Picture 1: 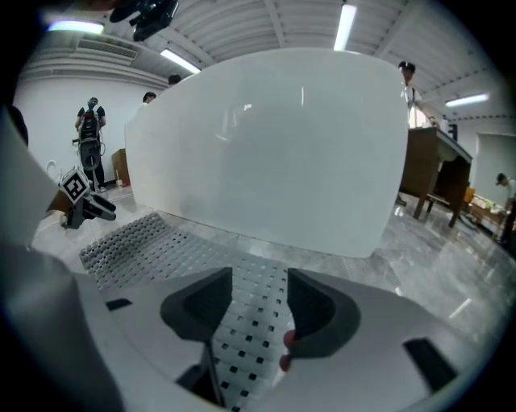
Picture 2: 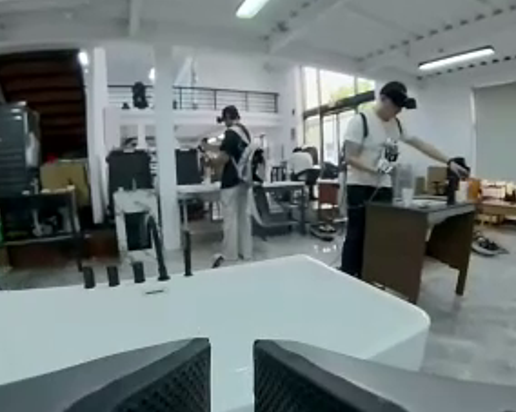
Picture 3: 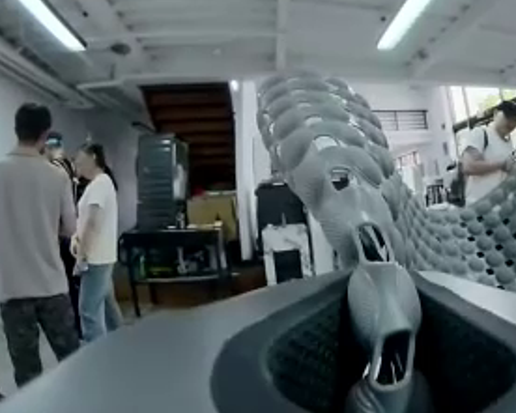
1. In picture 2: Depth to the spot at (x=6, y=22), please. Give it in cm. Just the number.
188.7
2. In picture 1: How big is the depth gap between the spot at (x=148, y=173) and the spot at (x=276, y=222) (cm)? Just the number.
13.6
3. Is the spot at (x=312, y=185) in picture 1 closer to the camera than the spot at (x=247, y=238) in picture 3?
yes
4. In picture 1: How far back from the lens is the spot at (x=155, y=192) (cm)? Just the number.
50.6
